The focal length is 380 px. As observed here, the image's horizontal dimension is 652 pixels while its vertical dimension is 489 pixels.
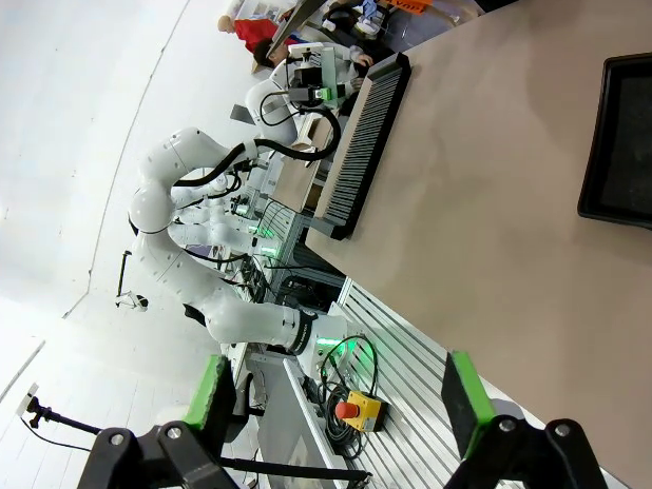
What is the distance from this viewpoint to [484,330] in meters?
0.43

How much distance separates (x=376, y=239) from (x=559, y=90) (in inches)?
18.00

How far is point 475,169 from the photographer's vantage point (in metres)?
0.53

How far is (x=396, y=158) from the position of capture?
789mm

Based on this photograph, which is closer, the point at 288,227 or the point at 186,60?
the point at 288,227

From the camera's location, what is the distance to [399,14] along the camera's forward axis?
341.6 centimetres

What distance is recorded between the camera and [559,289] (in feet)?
1.12

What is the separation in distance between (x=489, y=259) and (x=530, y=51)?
0.33 metres

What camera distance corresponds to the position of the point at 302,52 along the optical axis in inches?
30.46

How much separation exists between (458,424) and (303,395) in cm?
106.3

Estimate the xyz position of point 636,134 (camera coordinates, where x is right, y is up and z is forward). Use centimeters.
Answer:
(30.8, 11.2, 27.4)

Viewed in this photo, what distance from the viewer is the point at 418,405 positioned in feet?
2.29

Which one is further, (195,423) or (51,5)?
(51,5)

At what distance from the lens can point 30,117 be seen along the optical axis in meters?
3.94

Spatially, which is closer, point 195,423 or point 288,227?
point 195,423

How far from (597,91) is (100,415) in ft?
12.51

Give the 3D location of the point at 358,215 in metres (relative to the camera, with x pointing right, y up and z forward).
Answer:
(0.074, 0.067, 0.874)

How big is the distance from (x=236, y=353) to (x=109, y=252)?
12.676ft

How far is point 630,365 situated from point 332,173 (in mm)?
967

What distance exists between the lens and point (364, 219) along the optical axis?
84.6 cm

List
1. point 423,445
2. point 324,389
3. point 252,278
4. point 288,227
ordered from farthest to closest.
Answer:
point 252,278, point 288,227, point 324,389, point 423,445

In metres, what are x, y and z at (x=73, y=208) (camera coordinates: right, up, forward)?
(-3.640, 0.542, 4.608)

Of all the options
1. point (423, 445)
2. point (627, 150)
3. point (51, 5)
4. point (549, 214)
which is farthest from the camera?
point (51, 5)
